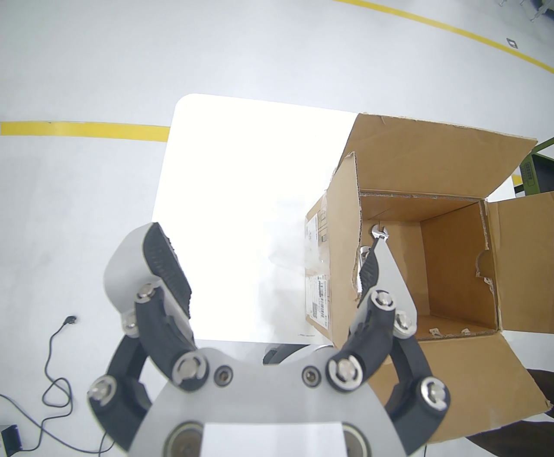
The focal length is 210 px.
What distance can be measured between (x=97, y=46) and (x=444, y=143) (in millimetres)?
2094

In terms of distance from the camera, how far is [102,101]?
3.917ft

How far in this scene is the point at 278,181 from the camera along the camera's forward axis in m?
0.506

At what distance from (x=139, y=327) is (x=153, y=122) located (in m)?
1.454

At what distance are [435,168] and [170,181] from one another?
52.1cm

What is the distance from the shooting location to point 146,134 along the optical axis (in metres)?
1.170

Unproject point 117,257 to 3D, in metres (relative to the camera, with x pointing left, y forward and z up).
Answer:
(0.062, 0.083, -0.011)

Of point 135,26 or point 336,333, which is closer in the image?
point 336,333

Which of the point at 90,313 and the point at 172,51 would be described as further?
the point at 172,51

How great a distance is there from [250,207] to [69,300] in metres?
1.121

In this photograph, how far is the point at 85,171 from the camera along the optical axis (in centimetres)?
109.4

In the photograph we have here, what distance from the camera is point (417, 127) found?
0.251 meters

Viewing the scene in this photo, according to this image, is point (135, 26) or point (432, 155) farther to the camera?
point (135, 26)

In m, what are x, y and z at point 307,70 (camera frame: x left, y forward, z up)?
(-0.265, 1.355, 1.087)

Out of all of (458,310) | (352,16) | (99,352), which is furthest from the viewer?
(352,16)

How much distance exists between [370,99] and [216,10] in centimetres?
131.3

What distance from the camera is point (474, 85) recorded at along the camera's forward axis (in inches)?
57.93

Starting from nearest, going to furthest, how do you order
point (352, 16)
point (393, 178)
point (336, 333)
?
point (336, 333) < point (393, 178) < point (352, 16)

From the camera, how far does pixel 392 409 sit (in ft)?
0.214

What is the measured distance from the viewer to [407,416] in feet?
0.188

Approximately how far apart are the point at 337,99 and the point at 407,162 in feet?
4.260

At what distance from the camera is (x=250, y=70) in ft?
4.333

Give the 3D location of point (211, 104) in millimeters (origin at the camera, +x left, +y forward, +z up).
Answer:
(150, 533, 332)
